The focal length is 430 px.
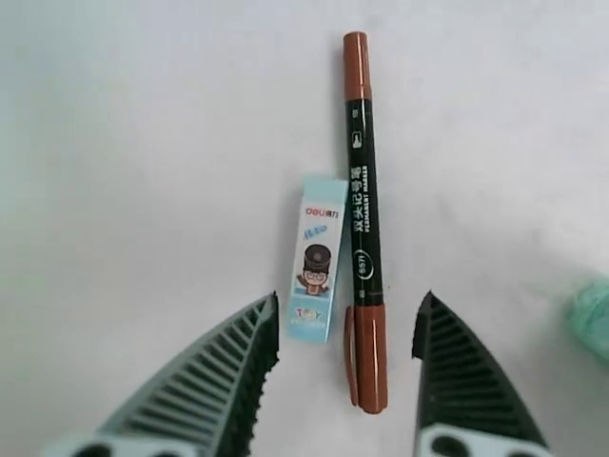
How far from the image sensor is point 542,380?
0.547 feet

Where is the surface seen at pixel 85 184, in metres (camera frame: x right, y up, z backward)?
(-0.094, 0.020, -0.184)

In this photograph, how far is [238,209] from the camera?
0.18 metres

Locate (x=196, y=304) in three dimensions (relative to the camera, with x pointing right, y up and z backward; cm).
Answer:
(-4.5, -3.1, -18.0)

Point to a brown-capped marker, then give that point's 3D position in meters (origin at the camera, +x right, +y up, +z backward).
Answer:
(363, 219), at (0.023, 0.004, -0.164)

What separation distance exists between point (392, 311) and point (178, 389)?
103mm

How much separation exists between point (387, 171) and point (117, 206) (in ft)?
0.37

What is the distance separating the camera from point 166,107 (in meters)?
0.18

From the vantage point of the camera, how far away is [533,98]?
166 millimetres

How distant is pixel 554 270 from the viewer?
166 mm

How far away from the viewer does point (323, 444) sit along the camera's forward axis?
0.17 meters

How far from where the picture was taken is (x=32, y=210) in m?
0.19

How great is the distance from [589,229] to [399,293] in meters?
0.08

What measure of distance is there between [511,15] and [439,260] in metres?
0.10

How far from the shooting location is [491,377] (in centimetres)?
10.2

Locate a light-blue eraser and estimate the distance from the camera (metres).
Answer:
(319, 258), 0.160 metres
